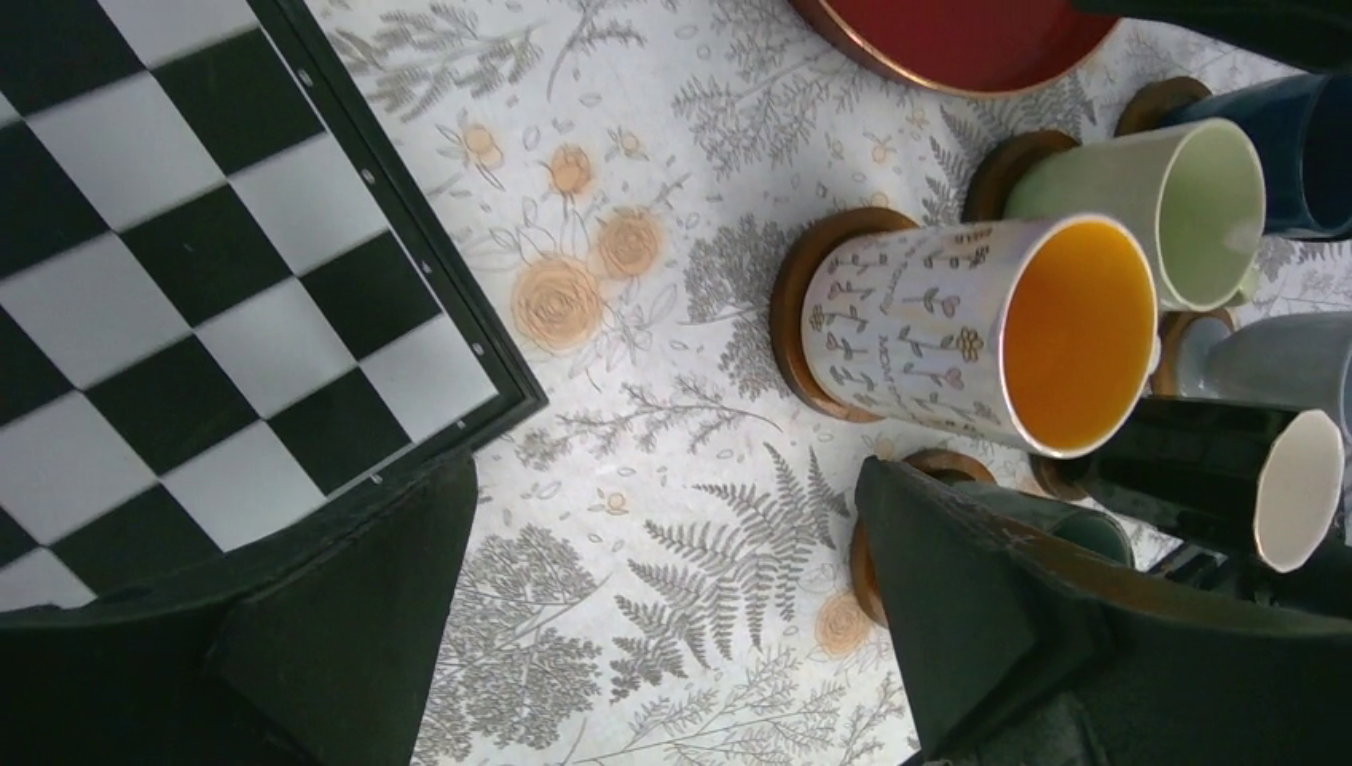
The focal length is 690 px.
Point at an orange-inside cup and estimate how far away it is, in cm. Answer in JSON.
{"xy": [1081, 318], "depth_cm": 27.7}
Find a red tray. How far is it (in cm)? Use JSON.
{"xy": [982, 48], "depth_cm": 36.3}
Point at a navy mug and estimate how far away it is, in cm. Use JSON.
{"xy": [1293, 112], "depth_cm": 35.1}
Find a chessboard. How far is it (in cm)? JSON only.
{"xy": [255, 347], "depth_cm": 22.9}
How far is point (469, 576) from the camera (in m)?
0.290
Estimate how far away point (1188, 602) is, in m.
0.073
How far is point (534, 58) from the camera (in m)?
0.275
